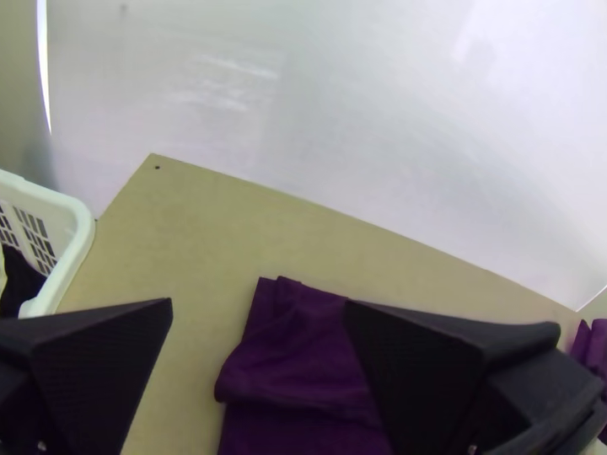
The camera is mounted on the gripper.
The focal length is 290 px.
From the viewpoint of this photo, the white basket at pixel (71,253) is 21.4 cm away.
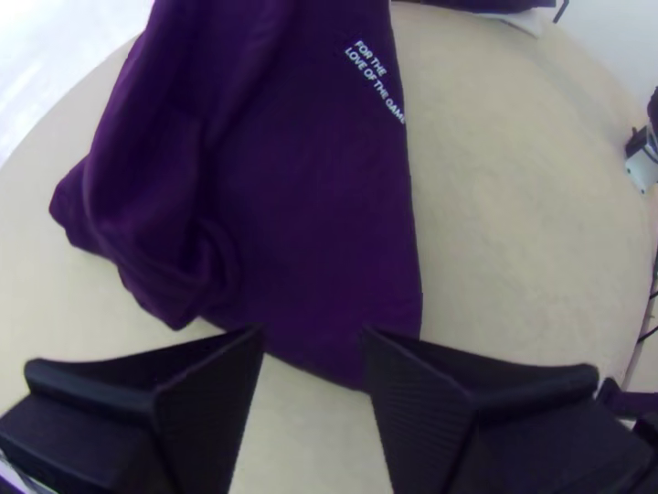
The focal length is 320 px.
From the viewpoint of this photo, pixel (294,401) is 19.9 cm away.
